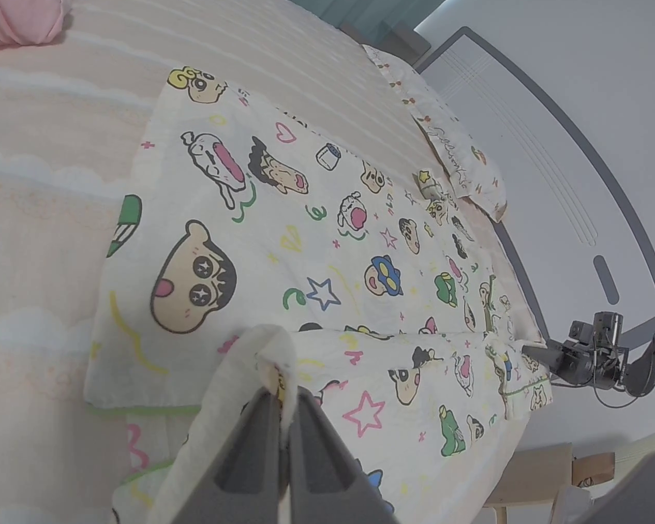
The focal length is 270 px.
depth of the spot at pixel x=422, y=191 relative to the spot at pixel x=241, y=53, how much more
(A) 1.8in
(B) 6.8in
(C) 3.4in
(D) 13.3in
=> (B) 6.8in
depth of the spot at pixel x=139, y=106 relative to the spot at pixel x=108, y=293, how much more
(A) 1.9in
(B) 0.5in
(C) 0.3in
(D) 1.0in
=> (A) 1.9in
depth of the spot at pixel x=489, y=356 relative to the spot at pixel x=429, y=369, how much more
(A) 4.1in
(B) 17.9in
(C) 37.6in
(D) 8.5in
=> (A) 4.1in
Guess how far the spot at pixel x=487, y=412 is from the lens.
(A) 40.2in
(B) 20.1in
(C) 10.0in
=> (C) 10.0in
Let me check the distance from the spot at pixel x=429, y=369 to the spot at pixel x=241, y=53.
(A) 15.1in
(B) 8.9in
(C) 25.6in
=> (A) 15.1in
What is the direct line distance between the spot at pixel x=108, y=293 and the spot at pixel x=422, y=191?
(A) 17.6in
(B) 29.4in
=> (A) 17.6in
